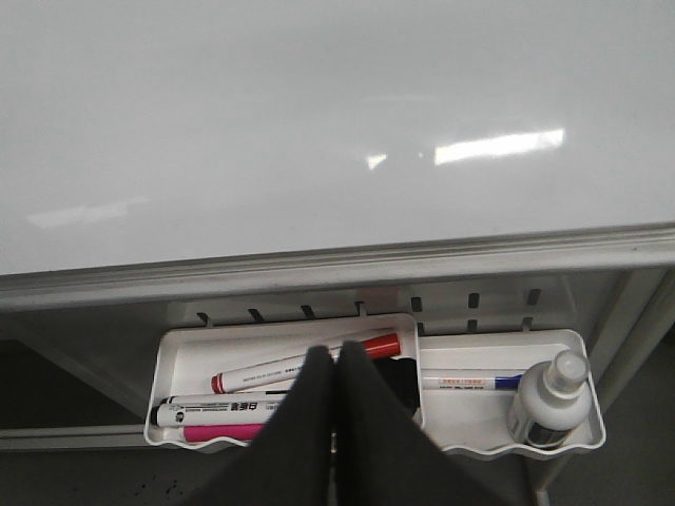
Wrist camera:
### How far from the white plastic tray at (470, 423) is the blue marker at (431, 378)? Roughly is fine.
4 cm

